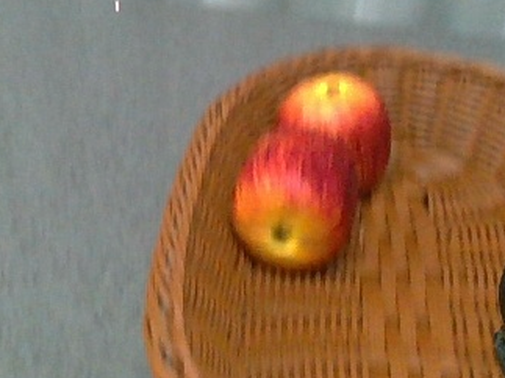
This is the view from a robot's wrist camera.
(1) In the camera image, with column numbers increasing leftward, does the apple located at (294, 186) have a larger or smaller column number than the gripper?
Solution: smaller
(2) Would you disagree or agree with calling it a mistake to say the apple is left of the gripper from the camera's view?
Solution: agree
